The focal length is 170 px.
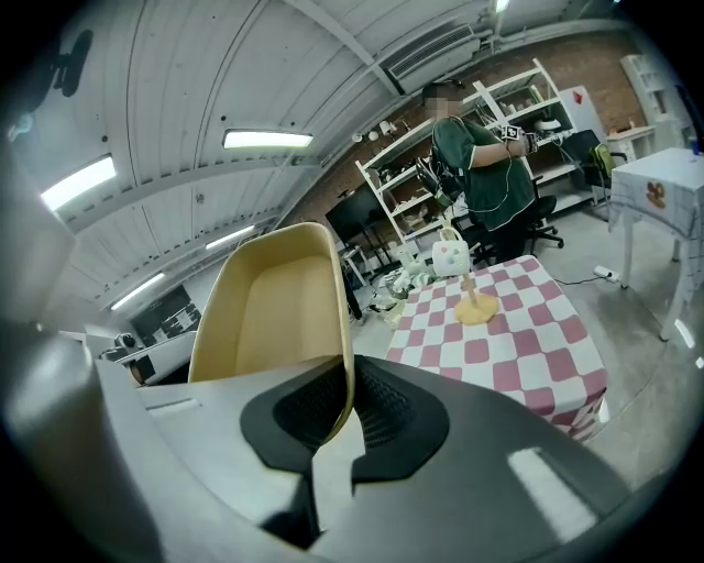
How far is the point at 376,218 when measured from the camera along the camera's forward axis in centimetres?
281.1

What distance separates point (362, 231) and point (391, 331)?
78.37 inches

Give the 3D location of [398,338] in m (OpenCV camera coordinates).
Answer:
(0.183, 0.247, 0.621)

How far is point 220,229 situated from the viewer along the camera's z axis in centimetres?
309.6

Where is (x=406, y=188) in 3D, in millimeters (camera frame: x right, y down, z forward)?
(921, -1493, 2571)

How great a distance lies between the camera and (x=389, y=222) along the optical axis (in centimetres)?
304.9

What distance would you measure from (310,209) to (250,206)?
142.3 centimetres

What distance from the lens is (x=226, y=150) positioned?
4.803 ft

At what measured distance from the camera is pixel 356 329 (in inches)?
83.10

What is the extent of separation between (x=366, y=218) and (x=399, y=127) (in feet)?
5.10

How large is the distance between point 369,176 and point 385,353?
7.713 feet

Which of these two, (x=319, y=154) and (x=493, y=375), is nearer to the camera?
(x=493, y=375)

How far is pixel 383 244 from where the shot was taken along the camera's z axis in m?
3.11

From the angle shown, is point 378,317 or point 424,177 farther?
point 378,317

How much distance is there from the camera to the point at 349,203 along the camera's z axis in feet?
9.34

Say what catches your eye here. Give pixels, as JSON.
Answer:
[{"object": "container", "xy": [271, 312]}, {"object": "table", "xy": [529, 341]}]

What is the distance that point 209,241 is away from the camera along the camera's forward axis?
9.433ft

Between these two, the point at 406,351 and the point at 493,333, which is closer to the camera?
the point at 493,333
